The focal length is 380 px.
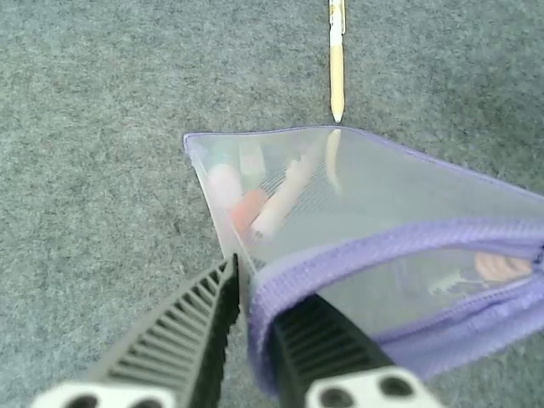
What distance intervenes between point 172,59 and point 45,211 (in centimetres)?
14.8

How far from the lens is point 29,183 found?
0.266 metres

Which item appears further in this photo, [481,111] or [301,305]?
[481,111]

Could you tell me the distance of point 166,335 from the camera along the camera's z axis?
9.3 centimetres

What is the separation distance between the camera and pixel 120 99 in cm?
29.1

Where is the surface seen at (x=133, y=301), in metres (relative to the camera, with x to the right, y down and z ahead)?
(-0.091, 0.064, 0.256)

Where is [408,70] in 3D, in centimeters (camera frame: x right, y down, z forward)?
(12.0, -11.6, 33.4)

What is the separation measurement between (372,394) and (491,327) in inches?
3.75

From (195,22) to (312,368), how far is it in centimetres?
30.6

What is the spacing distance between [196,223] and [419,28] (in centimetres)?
26.5

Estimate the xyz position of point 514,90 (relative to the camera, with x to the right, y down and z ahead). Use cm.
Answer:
(21.8, -10.2, 34.4)

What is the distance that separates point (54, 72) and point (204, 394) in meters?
0.290

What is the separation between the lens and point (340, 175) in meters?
0.243

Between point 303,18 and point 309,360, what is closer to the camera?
point 309,360

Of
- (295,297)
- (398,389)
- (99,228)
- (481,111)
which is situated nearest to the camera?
(398,389)

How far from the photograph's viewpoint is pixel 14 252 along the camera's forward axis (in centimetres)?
25.3

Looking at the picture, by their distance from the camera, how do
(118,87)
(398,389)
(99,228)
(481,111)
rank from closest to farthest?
(398,389) → (99,228) → (118,87) → (481,111)

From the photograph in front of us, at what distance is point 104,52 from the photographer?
0.300m

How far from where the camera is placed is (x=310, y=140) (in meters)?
0.286

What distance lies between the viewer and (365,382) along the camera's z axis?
0.248ft

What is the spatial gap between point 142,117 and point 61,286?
0.131 m

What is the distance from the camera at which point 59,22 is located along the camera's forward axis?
301 mm

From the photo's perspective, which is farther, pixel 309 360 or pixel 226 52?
pixel 226 52
